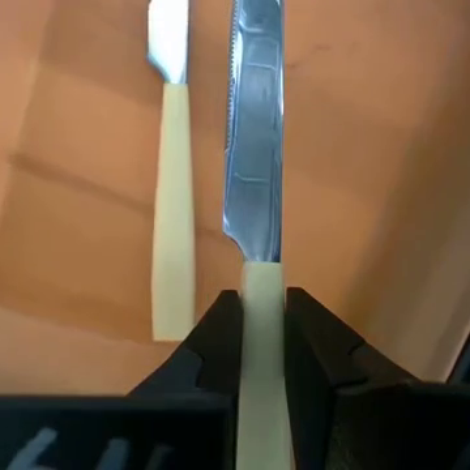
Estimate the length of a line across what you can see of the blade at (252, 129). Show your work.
True span ~ 1.4 cm
Endpoints: (227, 129), (282, 130)
Span in the image = sqrt((282 - 227)**2 + (130 - 129)**2) = 55 px
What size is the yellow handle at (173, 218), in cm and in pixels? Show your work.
True span ~ 11.3 cm
Endpoints: (173, 84), (173, 340)
Span in the image = 340 - 84 = 256 px
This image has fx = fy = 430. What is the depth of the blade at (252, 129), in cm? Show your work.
Distance from the camera = focal length * true span / span in the image = 430 * 1.4 / 55 = 10.9 cm
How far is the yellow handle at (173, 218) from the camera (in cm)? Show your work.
Distance from the camera = focal length * true span / span in the image = 430 * 11.3 / 256 = 19.0 cm
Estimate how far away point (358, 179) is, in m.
0.207
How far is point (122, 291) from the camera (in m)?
0.200
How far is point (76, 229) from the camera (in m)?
0.189
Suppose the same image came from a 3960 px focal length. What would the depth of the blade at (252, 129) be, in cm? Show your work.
Distance from the camera = focal length * true span / span in the image = 3960 * 1.4 / 55 = 100.8 cm
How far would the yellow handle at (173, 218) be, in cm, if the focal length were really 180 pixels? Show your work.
Distance from the camera = focal length * true span / span in the image = 180 * 11.3 / 256 = 7.9 cm
